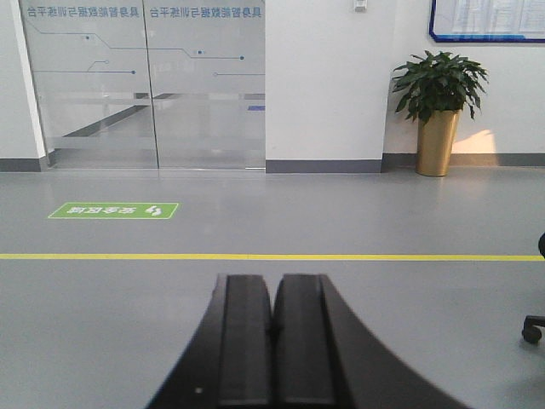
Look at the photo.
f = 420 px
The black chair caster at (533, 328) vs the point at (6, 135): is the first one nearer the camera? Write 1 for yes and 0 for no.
1
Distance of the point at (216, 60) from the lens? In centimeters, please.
320.6 cm from the camera.
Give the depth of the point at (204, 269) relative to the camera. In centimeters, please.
Approximately 195.9 cm.
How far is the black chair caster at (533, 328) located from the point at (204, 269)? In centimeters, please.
Around 133.2 cm.
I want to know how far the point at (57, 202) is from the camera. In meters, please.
Its depth is about 2.787 m.
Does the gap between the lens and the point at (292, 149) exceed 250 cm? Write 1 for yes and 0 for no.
1
